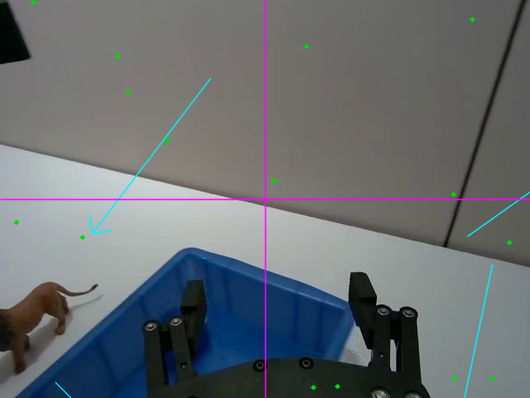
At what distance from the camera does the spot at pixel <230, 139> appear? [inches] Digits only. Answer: 20.4
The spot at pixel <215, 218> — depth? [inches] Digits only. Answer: 20.2
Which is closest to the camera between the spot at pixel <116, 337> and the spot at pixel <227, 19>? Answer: spot at pixel <116, 337>
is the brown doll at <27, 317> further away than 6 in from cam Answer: yes
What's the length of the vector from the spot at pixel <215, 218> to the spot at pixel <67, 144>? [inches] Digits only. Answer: 15.6
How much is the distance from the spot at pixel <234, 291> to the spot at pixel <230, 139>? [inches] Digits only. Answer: 10.1
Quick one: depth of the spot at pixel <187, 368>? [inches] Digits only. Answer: 5.0
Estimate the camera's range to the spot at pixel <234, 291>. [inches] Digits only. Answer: 13.2
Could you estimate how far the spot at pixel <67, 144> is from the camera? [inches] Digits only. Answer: 27.3
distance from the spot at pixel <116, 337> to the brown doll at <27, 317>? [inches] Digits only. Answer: 3.9
